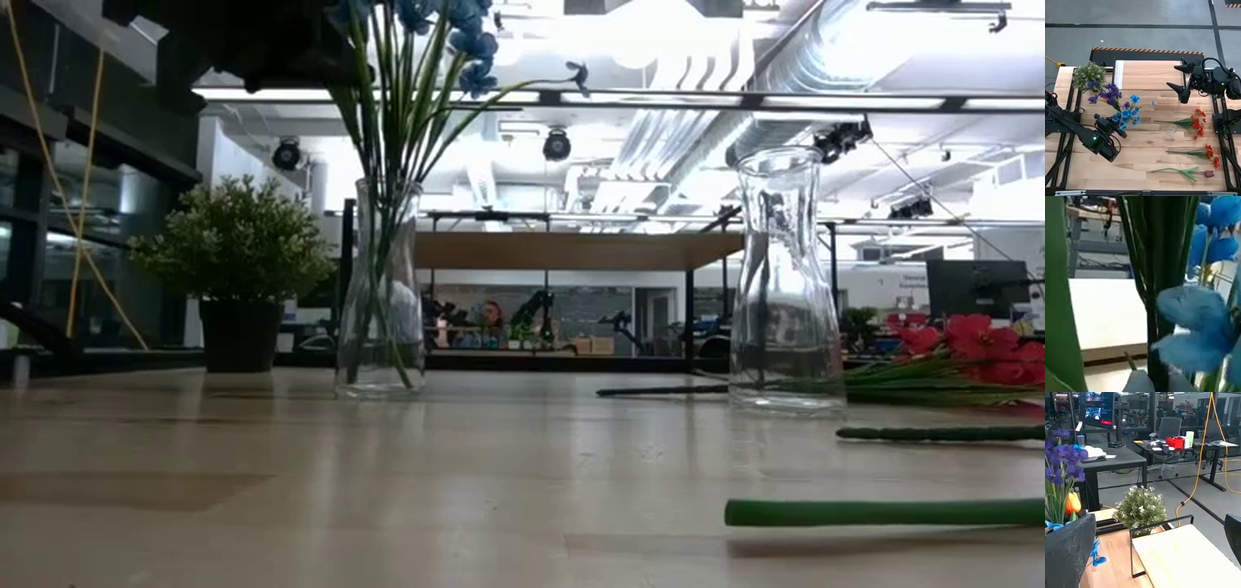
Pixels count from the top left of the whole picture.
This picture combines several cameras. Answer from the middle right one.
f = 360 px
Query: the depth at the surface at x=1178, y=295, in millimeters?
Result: Looks like 98 millimeters.
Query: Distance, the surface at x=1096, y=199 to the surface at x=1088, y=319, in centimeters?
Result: Estimated: 364.3 centimeters.
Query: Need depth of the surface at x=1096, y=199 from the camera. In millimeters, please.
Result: Roughly 3830 millimeters.
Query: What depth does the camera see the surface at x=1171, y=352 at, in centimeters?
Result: The surface at x=1171, y=352 sits about 9.6 centimeters away.
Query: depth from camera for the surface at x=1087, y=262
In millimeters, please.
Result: Close to 3775 millimeters.
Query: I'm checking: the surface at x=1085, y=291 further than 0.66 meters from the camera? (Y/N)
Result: N
